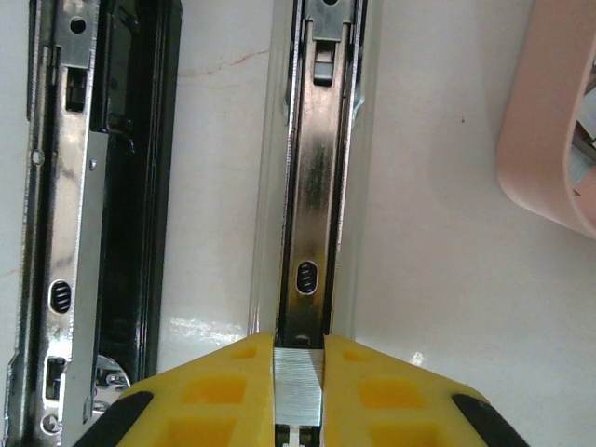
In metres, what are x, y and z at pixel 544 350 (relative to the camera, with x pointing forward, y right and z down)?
(0.124, 0.085, 0.043)

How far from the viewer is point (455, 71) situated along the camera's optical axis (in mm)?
114

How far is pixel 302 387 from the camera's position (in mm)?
95

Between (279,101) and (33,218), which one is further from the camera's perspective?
(279,101)

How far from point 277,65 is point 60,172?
2.75 inches

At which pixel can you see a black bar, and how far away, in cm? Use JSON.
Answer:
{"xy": [130, 186], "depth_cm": 11.2}

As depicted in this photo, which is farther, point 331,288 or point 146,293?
point 146,293

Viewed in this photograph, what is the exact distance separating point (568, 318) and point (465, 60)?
9.2 cm

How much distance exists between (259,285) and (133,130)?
0.063 m

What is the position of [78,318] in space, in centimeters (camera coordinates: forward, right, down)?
(10.1, -6.0, 2.6)

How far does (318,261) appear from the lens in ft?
0.312

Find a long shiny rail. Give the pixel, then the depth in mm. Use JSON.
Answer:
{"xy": [312, 186], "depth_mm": 94}

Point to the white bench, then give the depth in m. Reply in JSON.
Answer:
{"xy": [428, 261], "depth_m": 0.122}

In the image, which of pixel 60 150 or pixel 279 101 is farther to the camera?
pixel 279 101

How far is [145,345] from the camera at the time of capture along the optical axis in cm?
12.5

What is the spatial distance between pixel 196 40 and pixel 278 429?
11.8 cm

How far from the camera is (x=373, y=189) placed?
4.70 inches

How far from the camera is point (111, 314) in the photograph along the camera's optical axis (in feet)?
0.388

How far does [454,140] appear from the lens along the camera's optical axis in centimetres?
11.6

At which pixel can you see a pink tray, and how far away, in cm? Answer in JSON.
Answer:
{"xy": [544, 121], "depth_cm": 8.3}

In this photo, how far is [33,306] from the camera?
100 mm
